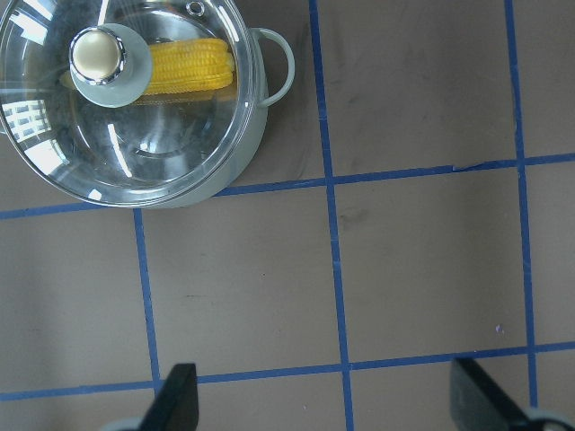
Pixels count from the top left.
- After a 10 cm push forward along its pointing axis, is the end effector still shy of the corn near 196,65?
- yes
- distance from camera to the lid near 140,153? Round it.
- around 42 cm
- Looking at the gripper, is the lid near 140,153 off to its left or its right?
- left
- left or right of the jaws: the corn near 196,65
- left
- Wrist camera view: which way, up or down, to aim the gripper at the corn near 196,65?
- up
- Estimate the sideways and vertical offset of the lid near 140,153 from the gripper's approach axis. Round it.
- left 17 cm / up 10 cm
